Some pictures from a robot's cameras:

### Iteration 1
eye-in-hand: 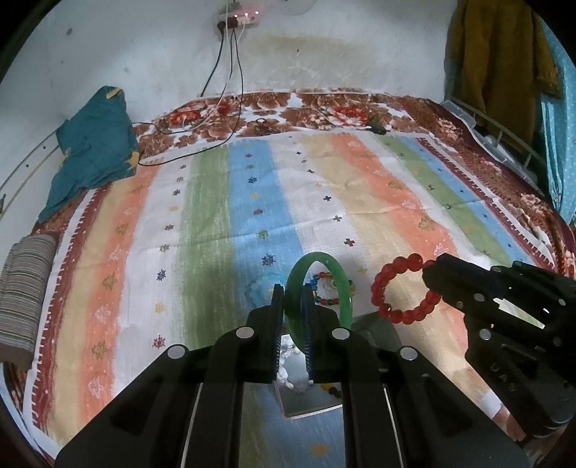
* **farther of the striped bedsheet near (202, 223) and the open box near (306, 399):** the striped bedsheet
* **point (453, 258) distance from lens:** 12.4 centimeters

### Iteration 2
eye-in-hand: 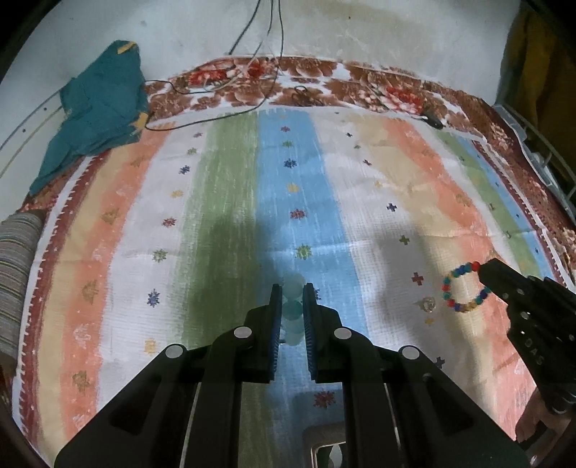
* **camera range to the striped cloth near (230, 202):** 30.9 centimeters
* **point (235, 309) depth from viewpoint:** 22.6 centimeters

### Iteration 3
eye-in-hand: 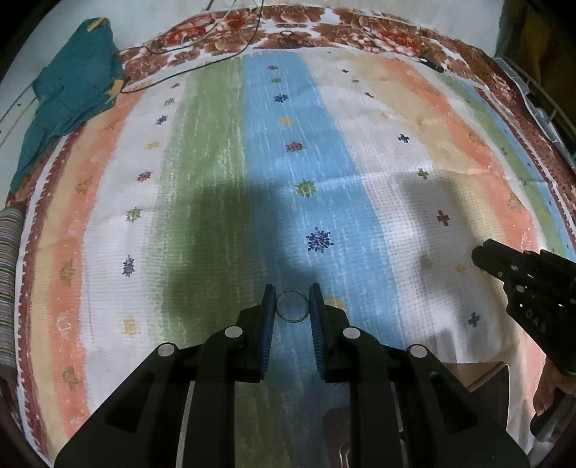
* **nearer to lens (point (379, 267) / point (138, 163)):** point (379, 267)
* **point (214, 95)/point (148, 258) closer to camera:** point (148, 258)
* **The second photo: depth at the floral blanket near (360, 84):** 57.9 centimeters
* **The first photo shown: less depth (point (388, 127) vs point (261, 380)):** point (261, 380)
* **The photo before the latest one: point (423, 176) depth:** 37.0 centimeters
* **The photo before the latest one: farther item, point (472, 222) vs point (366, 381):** point (472, 222)
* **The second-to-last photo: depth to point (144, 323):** 20.0 centimeters
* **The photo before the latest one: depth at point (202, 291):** 23.3 centimeters
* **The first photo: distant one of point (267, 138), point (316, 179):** point (267, 138)
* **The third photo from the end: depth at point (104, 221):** 40.7 centimeters
